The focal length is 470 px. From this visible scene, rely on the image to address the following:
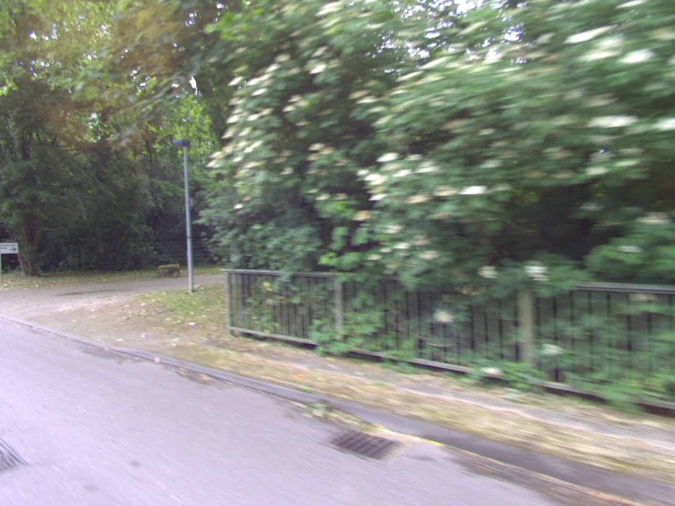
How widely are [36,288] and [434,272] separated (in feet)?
50.4

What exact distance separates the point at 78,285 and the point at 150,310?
26.5 ft

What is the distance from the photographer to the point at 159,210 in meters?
25.6

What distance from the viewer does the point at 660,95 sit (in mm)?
3584

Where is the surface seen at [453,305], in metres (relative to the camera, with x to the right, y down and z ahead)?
(1.10, 0.48, 4.73)

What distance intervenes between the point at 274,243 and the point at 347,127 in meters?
1.54

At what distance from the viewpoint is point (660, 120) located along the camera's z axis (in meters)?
3.34

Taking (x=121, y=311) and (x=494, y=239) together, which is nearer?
(x=494, y=239)

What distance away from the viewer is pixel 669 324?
4037 mm

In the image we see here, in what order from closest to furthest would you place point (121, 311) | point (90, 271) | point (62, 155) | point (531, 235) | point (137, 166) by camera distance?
point (531, 235) → point (121, 311) → point (62, 155) → point (90, 271) → point (137, 166)

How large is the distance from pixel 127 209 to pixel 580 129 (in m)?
20.7

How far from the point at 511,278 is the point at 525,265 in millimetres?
163

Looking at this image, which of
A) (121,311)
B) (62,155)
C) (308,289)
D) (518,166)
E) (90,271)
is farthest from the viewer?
(90,271)

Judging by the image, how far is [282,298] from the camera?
244 inches

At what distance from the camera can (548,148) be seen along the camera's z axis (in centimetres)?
404

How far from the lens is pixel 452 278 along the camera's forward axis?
4.61m

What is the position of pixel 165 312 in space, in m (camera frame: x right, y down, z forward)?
(-3.56, 1.20, 9.50)

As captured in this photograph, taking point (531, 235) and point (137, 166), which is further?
point (137, 166)

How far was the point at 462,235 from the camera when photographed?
455 cm

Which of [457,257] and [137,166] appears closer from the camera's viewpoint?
[457,257]

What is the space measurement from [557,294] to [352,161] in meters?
2.26

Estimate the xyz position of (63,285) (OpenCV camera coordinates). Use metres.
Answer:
(-10.08, 1.16, 16.47)

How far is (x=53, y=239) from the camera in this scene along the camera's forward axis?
20.4m
